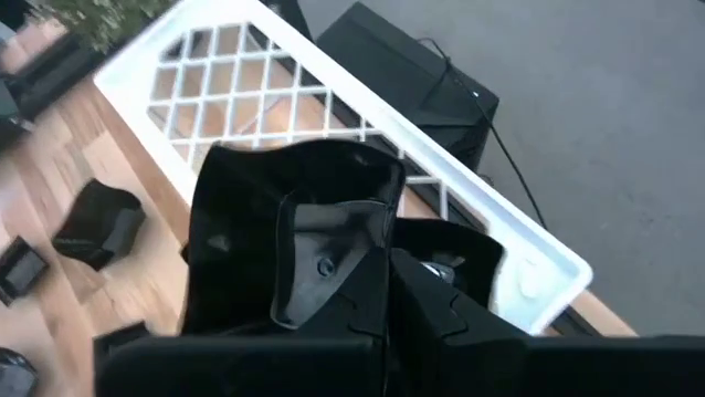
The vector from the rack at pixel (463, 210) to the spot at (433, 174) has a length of 2.8 centimetres.
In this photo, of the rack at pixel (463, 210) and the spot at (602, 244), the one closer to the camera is the rack at pixel (463, 210).
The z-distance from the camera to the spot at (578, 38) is 128.3 centimetres.
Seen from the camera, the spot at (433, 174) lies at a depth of 21.6 centimetres.
